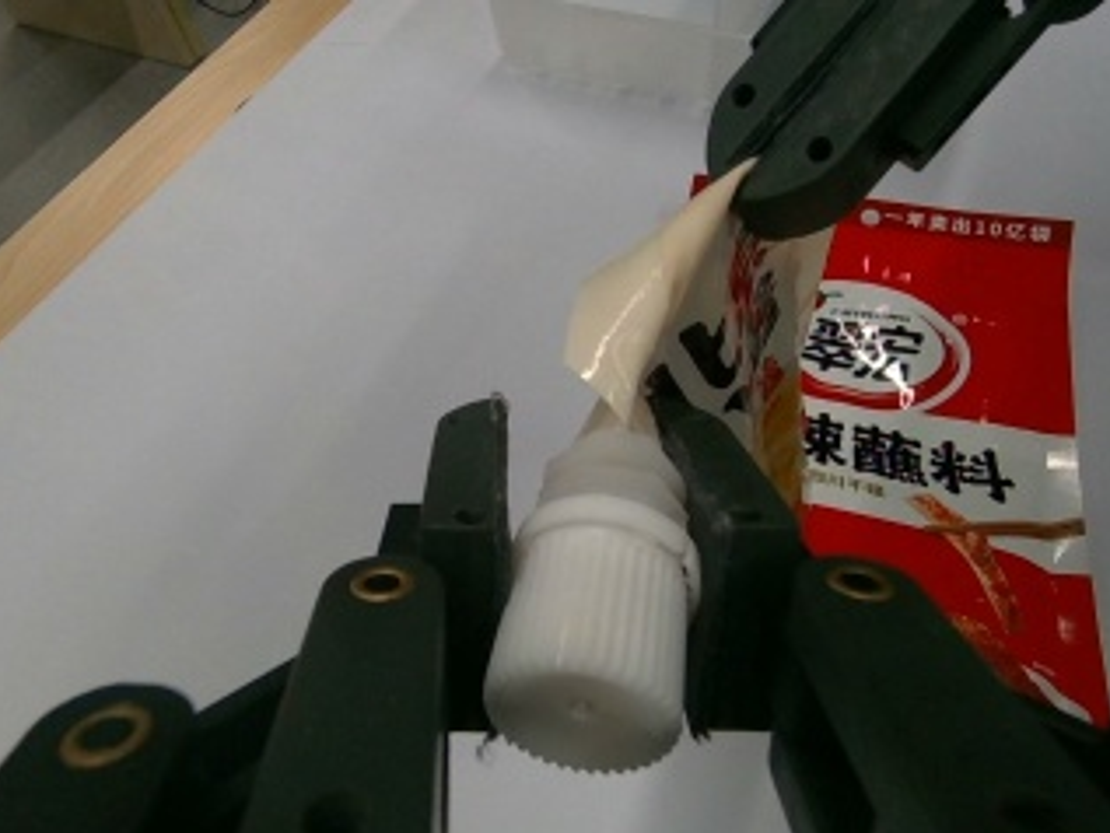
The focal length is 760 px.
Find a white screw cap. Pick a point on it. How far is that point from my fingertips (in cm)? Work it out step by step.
Where the fingertips would meet: pixel (559, 470), depth ≈ 11.4 cm
White screw cap: pixel (583, 684), depth ≈ 7.2 cm
Forward = object depth − fingertip depth = 7.2 − 11.4 = -4.2 cm
Right of the fingertips ≈ -0.1 cm
Down from the fingertips ≈ 1.8 cm
Straight-line distance = √(forward² + right² + down²) = √((-4.2)² + (-0.1)² + 1.8²) = 4.6 cm
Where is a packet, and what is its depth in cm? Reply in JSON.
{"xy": [866, 341], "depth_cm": 31.0}
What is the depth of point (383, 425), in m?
0.32
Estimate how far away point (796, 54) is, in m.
0.11
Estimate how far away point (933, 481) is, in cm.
27.1
